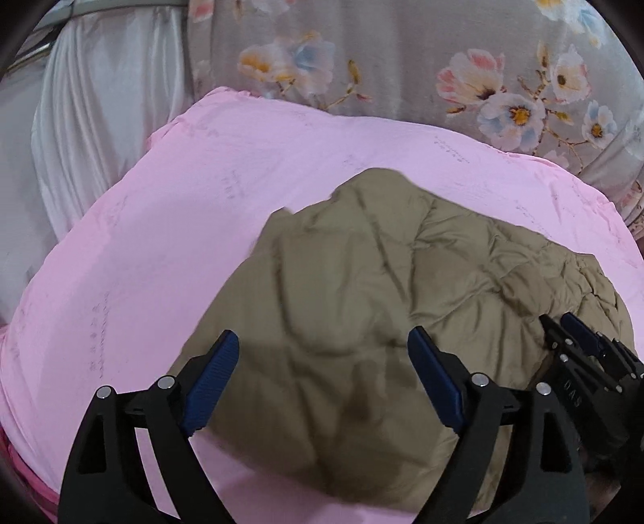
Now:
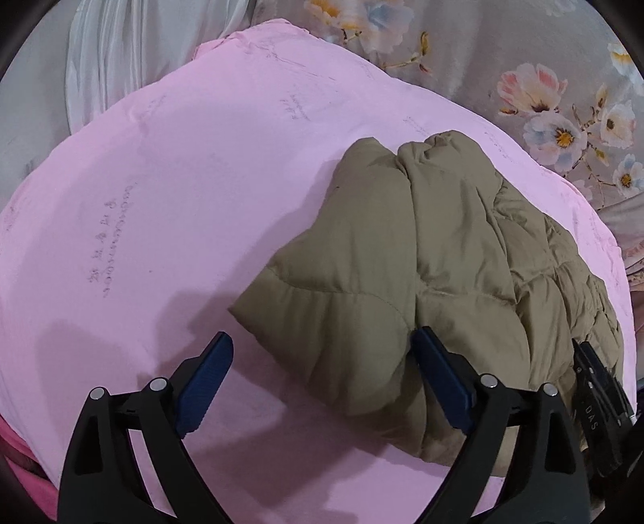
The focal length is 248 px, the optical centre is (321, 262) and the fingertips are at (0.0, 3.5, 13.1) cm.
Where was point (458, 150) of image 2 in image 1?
[360, 195]
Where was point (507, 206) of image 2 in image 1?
[432, 232]
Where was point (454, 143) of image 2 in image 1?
[358, 188]
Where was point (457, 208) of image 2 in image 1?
[336, 269]
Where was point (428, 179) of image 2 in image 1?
[300, 252]
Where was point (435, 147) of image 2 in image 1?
[332, 204]
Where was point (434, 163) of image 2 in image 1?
[320, 226]
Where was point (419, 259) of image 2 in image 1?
[292, 331]
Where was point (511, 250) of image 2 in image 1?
[419, 289]
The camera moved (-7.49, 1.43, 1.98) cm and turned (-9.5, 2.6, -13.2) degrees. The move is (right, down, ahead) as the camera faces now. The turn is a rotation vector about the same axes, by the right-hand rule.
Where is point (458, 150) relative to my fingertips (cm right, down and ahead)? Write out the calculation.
In image 1: (360, 195)
Lens distortion: too large to triangulate
Depth ~ 17.8 cm
Right of the camera ~ 12.0 cm
Down from the camera ~ -9.8 cm
Offset = (right, down, depth) - fingertips = (12.0, -9.8, 17.8) - (0.0, 3.5, 13.1) = (12.0, -13.3, 4.7) cm
Would the fingertips close on that exact spot? no
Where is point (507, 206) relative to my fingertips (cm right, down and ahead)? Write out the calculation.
In image 1: (432, 232)
Lens distortion: too large to triangulate
Depth ~ 18.3 cm
Right of the camera ~ 17.6 cm
Down from the camera ~ -5.2 cm
Offset = (right, down, depth) - fingertips = (17.6, -5.2, 18.3) - (0.0, 3.5, 13.1) = (17.6, -8.7, 5.2) cm
Would the fingertips close on that exact spot? no
